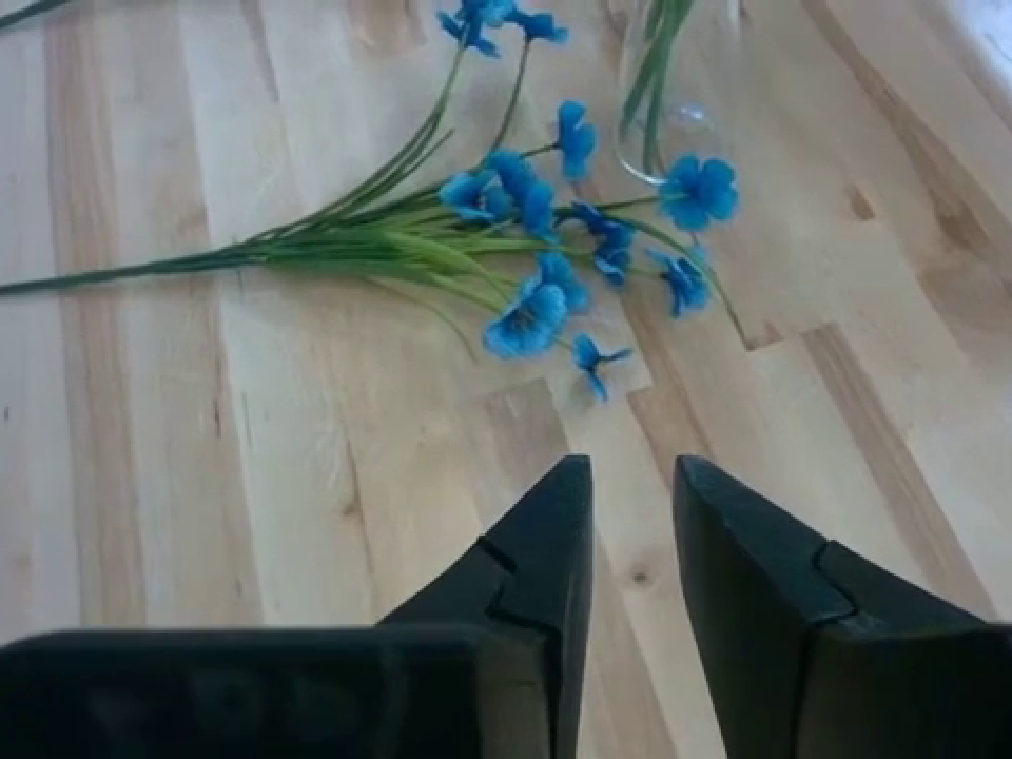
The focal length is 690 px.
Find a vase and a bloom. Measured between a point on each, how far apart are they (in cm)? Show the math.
Vase: pixel (682, 39), depth ≈ 28.8 cm
Bloom: pixel (701, 199), depth ≈ 32.4 cm
Difference across the image ≈ 6.0 cm
Depth difference = 32.4 - 28.8 = 3.6 cm
Straight-line distance = √(difference across the image² + depth difference²) = √(6.0² + 3.6²) = 7.0 cm
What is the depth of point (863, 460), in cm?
28.0
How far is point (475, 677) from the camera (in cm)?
3.6
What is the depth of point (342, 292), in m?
0.320
